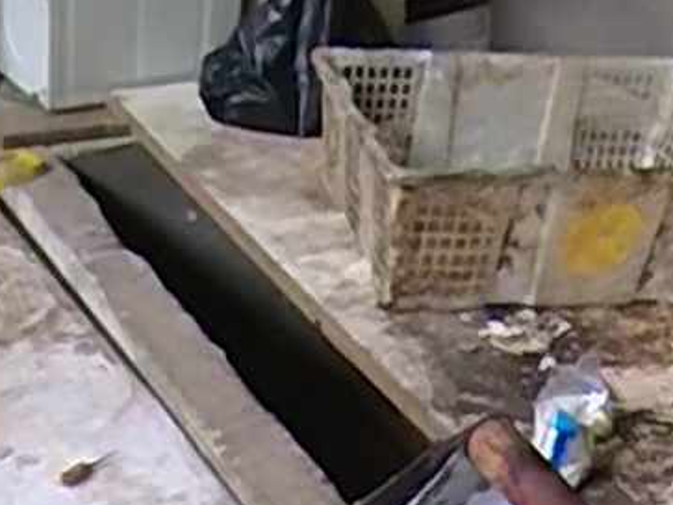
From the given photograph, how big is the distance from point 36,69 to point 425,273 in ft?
3.079

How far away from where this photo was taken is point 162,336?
3.955 feet

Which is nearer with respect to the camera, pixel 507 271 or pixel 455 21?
pixel 507 271

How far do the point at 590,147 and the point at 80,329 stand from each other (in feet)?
2.348

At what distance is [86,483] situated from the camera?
0.970m

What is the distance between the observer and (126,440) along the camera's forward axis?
3.359 feet

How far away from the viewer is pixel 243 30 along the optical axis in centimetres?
164.9

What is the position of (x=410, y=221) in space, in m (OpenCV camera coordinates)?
(0.072, -0.030, 1.181)

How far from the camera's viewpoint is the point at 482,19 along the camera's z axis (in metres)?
2.325

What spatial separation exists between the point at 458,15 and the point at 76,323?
133.3 cm

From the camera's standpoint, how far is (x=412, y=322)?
1.195 m

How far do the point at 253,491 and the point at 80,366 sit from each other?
24.0 centimetres

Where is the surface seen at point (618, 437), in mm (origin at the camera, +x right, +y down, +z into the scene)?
(242, 159, 1058)

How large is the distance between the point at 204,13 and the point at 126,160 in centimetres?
23.5

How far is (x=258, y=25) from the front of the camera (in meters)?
1.671

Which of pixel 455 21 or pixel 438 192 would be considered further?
pixel 455 21

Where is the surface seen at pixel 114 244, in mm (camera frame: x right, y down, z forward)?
(-256, -10, 1396)

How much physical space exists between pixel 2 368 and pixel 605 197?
1.984 feet

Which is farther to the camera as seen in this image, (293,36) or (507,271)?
(293,36)

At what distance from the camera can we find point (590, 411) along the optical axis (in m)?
1.021

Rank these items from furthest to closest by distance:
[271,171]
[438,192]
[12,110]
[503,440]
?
[12,110] → [271,171] → [438,192] → [503,440]

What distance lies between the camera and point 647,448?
1.056 metres

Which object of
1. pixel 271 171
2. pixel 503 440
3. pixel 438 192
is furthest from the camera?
pixel 271 171
